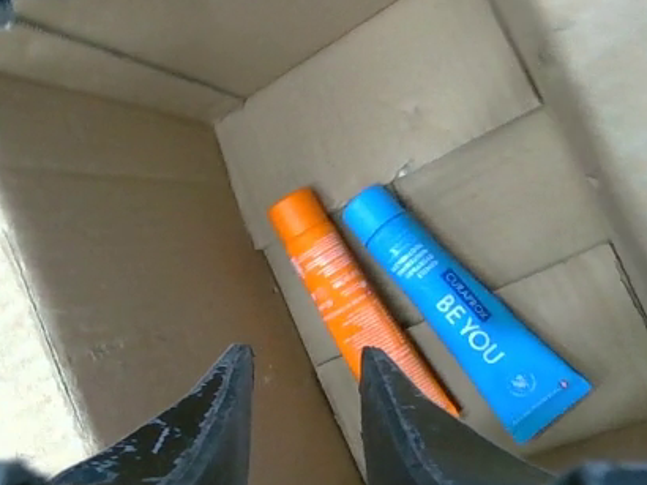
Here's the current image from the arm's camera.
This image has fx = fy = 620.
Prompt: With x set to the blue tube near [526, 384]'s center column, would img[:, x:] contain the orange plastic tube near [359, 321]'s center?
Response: no

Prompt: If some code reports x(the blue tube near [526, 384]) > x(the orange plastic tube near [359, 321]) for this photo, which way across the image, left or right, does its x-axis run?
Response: right

